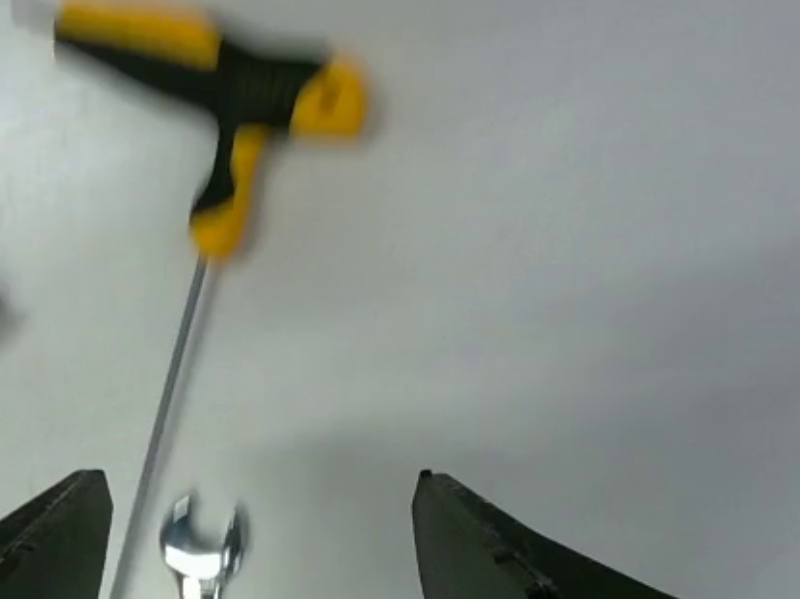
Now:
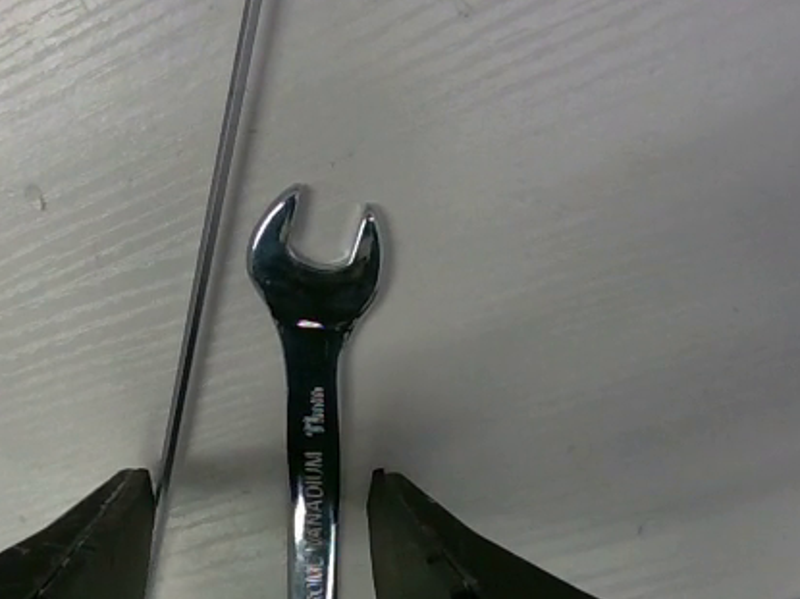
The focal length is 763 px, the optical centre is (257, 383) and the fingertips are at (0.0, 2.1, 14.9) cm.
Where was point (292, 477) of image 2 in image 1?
out of view
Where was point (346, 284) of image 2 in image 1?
[222, 547]
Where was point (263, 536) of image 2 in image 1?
out of view
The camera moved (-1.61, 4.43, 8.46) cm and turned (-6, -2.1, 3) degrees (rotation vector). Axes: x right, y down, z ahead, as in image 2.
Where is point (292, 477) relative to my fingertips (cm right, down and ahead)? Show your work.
Match in image 1: out of view, so can't triangulate
Estimated depth ≈ 14.8 cm
Right of the camera = (x − centre x) × depth / focal length = (292 − 257) × 14.8 / 763 = 0.7 cm
Down from the camera = (y − centre y) × depth / focal length = (477 − 383) × 14.8 / 763 = 1.8 cm
From the fingertips = (right, down, depth) − fingertips = (0.7, 1.8, 14.8) − (0.0, 2.1, 14.9) = (0.7, -0.3, -0.1) cm
Between the fingers? yes
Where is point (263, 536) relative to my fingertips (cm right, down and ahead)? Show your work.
Match in image 1: out of view, so can't triangulate
Estimated depth ≈ 15.4 cm
Right of the camera = (x − centre x) × depth / focal length = (263 − 257) × 15.4 / 763 = 0.1 cm
Down from the camera = (y − centre y) × depth / focal length = (536 − 383) × 15.4 / 763 = 3.1 cm
From the fingertips = (right, down, depth) − fingertips = (0.1, 3.1, 15.4) − (0.0, 2.1, 14.9) = (0.1, 1.0, 0.5) cm
Between the fingers? maybe
